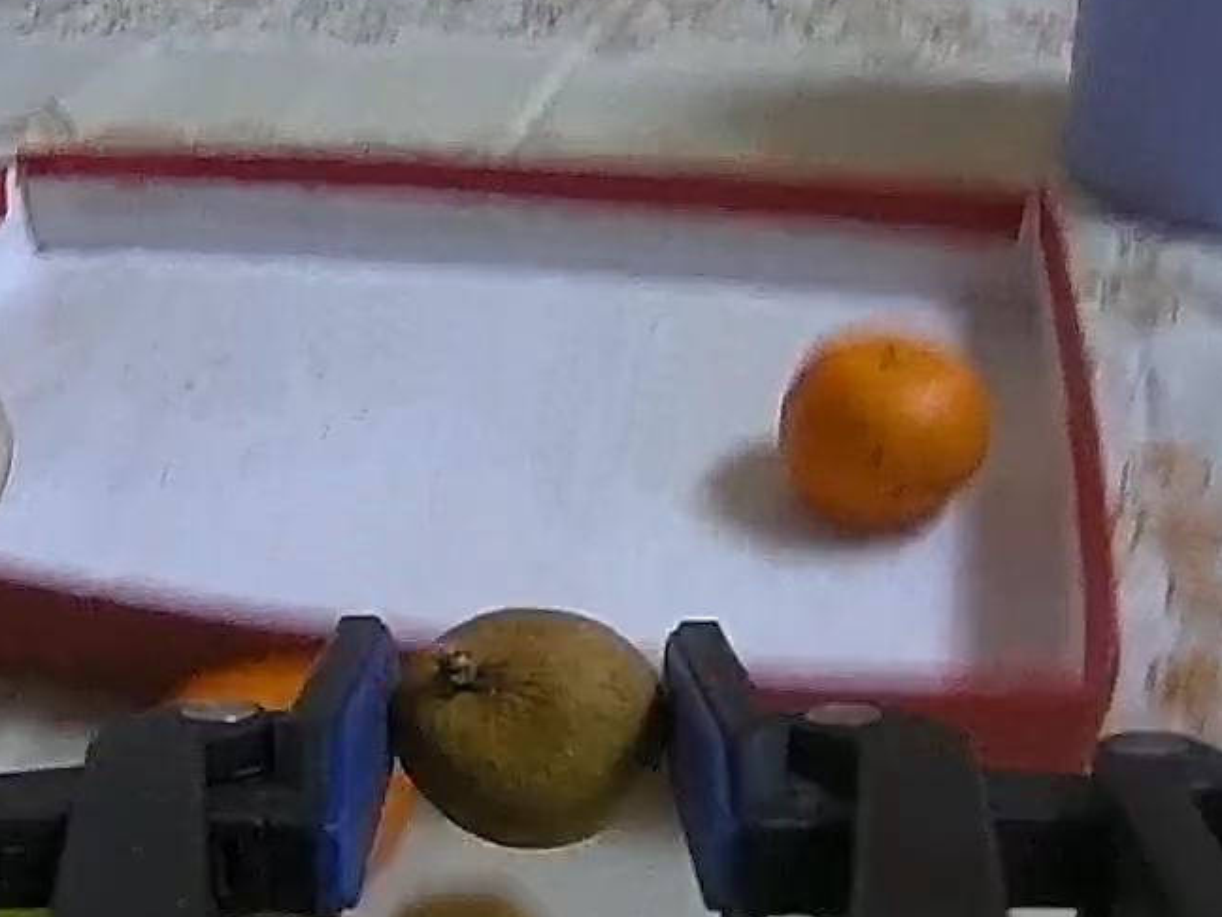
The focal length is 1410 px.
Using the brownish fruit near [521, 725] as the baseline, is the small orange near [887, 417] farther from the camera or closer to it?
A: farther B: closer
A
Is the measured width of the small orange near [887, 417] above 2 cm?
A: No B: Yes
B
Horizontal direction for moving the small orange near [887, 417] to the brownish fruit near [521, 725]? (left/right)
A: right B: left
B
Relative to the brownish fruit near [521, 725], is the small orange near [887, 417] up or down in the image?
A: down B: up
B
